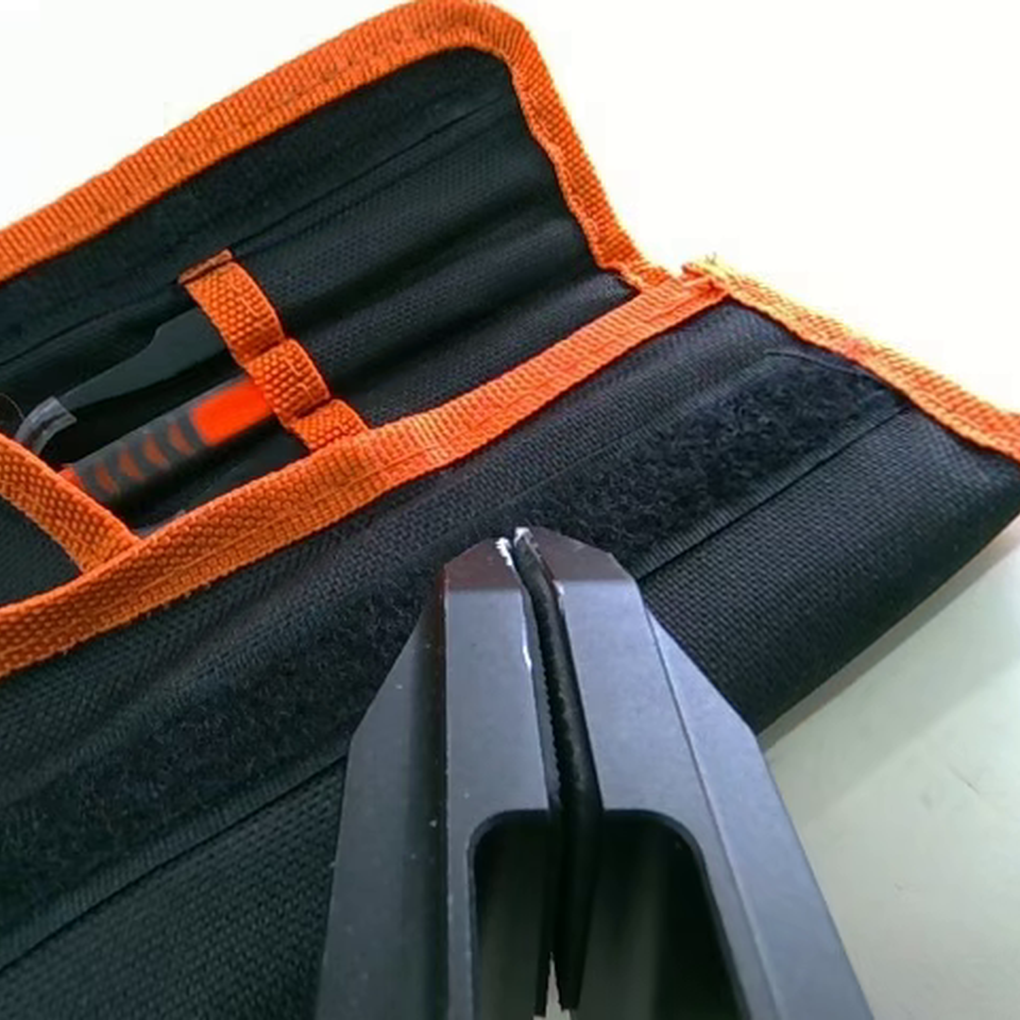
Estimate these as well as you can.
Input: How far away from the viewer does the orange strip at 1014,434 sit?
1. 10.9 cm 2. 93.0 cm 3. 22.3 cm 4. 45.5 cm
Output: 1
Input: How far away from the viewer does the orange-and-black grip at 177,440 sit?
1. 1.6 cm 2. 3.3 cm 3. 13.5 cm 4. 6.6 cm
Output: 3
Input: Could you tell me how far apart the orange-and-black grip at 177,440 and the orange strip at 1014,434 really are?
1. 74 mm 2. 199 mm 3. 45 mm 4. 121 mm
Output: 4
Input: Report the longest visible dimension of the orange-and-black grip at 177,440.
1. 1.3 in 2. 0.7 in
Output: 1
